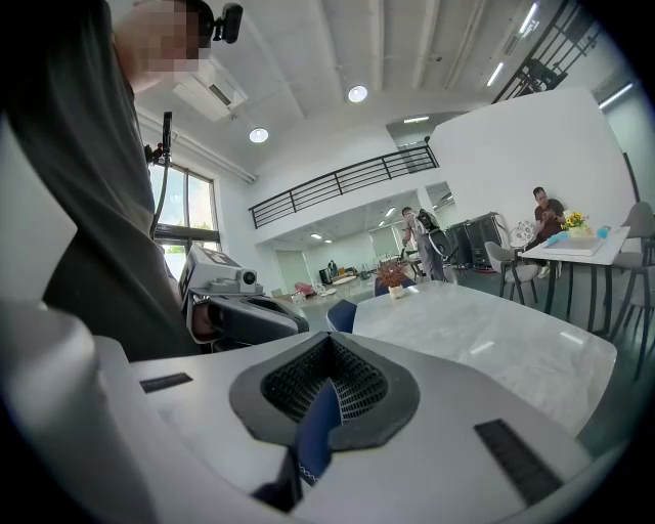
nearer item, the spot at pixel <200, 187> vs the white pot located at <397, 292>: The white pot located at <397, 292>.
sensor-to-spot at pixel <356, 326> distance: 75 cm.
the spot at pixel <361, 231> vs the spot at pixel <250, 193> nearer camera: The spot at pixel <250, 193>.
the spot at pixel <382, 168> depth: 412 cm.
